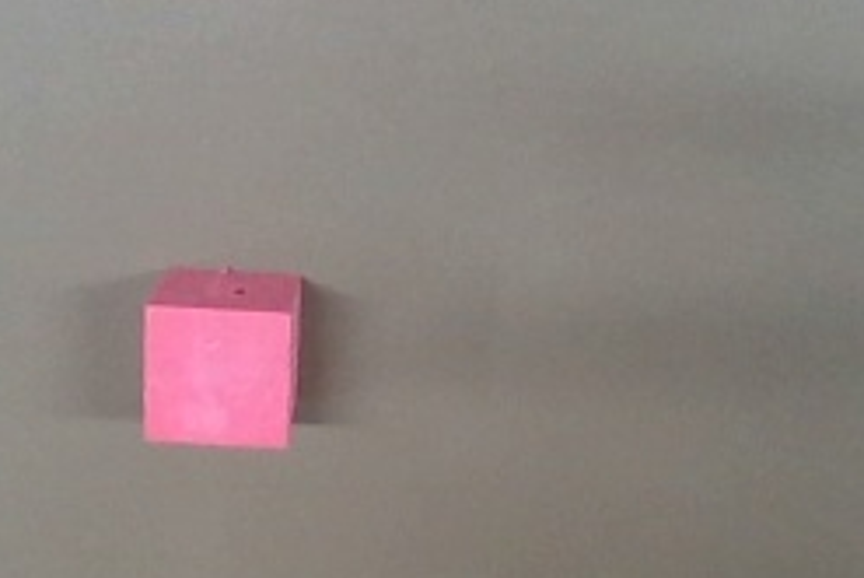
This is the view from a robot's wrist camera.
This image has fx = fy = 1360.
For my lab report, what is the width of the red-pink block at (x=215, y=324)? (in cm) Answer in a sentence.

The red-pink block at (x=215, y=324) is approximately 6.2 cm in width.

